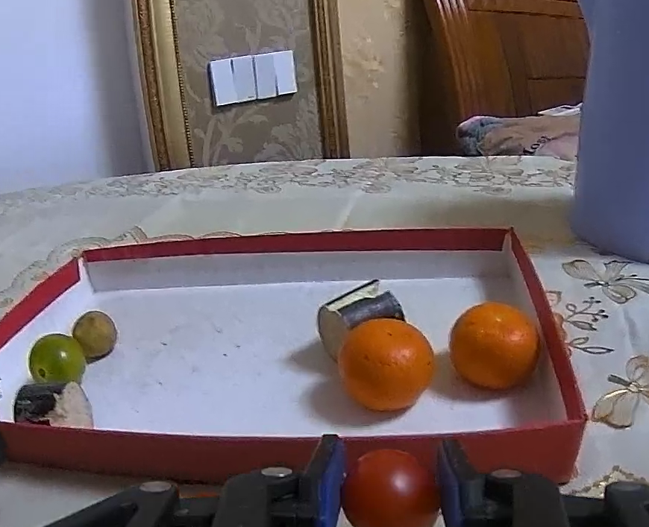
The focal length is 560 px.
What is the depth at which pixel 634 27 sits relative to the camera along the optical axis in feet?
1.07

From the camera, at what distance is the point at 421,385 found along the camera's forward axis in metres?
0.24

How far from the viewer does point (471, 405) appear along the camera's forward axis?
0.805ft

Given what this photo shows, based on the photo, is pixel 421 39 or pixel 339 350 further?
pixel 421 39

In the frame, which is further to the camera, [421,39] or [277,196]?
[421,39]

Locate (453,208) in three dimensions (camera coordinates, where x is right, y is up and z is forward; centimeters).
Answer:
(11.6, 5.1, 49.5)

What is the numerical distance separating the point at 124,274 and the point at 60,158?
74.3 cm

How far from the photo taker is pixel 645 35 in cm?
32.2

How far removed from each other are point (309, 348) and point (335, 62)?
37.19 inches

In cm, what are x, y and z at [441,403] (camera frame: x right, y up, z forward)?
(5.4, -6.5, 25.0)

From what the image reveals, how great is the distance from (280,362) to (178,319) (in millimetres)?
96

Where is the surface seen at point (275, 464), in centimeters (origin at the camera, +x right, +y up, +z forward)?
(-1.9, -7.4, 19.7)

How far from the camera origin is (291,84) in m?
1.10

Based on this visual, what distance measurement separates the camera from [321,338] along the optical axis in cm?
29.4

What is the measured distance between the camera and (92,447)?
0.703 ft

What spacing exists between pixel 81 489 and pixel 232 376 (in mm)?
102

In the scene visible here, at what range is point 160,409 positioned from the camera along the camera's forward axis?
27.2 cm

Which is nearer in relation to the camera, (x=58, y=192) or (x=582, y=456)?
(x=582, y=456)

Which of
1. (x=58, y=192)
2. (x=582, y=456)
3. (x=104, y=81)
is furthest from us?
(x=104, y=81)

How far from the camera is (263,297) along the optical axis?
36.7 centimetres

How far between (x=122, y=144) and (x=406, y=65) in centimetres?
67.0

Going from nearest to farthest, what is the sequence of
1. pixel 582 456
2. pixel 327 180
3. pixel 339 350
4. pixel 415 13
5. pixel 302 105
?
1. pixel 582 456
2. pixel 339 350
3. pixel 327 180
4. pixel 302 105
5. pixel 415 13

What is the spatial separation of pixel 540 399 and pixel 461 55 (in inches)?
43.82
